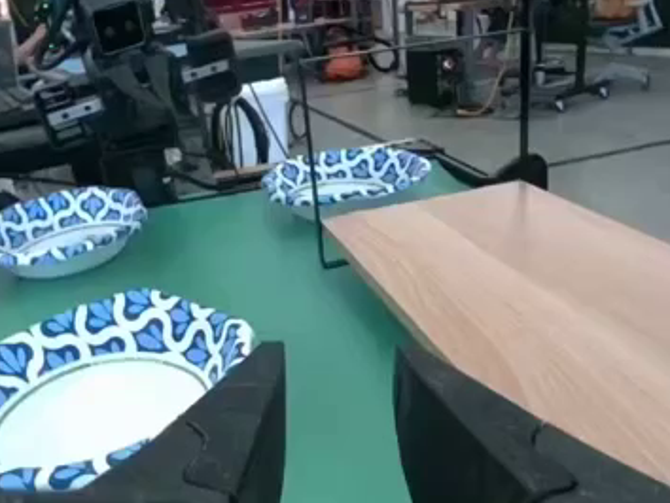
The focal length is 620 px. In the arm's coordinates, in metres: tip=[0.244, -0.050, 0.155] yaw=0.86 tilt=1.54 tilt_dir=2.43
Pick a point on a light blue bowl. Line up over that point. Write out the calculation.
Light blue bowl: at (76, 390)
Spot straight below the gripper: below the picture
Offset right in the picture ≈ -0.170 m
Offset up in the picture ≈ 0.250 m
Picture right, in the arm's axes = (cos(yaw), sin(yaw)) = (cos(0.86), sin(0.86)) = (0.652, 0.758)
Picture up, in the arm's axes = (-sin(yaw), cos(yaw)) = (-0.758, 0.652)
Move = offset right × picture right + offset up × picture up = -0.170 × (0.652, 0.758) + 0.250 × (-0.758, 0.652) = (-0.300, 0.034) m
New position = tip + move = (0.244, -0.050) + (-0.300, 0.034) = (-0.056, -0.016) m
Distance to move = √((-0.300)² + 0.034²) = 0.302 m
Lined up to begin with (within 0.02 m)? 0.302 ≥ 0.02, so no
